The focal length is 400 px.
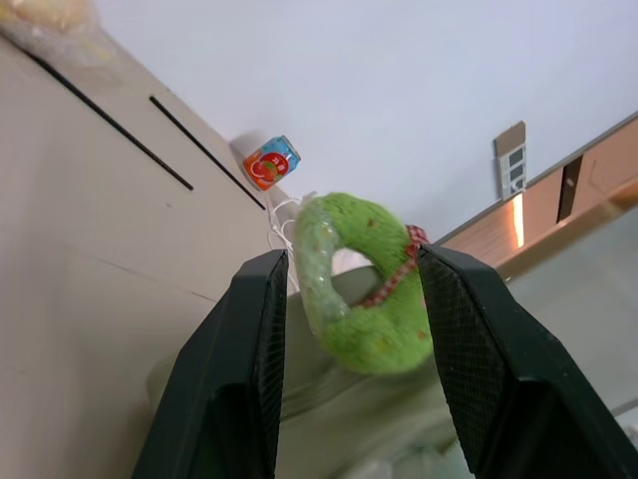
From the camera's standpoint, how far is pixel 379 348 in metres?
0.11

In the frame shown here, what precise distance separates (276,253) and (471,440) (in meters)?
0.06

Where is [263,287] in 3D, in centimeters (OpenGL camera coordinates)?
(-1.1, -0.9, -7.5)

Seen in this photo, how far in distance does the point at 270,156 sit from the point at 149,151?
0.28 metres

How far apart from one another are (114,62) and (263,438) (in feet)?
1.65

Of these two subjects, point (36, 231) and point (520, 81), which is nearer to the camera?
point (36, 231)

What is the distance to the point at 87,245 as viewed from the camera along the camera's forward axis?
0.24 m

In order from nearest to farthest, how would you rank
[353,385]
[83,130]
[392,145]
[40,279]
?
[353,385] → [40,279] → [83,130] → [392,145]

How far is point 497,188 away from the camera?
1156mm

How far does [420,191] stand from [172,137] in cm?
69.7

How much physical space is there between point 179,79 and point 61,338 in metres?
0.47

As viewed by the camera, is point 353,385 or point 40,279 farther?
point 40,279

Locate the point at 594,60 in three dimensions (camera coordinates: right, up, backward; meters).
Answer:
(0.623, 0.413, -0.879)

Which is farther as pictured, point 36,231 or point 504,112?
point 504,112

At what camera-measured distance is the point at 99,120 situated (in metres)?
0.34

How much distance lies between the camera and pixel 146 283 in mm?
265

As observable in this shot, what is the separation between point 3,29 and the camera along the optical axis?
0.903 feet

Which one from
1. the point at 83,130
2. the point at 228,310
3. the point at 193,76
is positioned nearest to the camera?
the point at 228,310

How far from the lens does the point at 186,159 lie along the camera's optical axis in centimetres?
46.7

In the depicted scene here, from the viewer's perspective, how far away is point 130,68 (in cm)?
47.6

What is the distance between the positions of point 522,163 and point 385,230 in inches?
43.92

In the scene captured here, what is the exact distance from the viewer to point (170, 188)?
385 mm

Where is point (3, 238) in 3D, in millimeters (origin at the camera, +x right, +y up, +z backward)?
(-157, 2, -192)
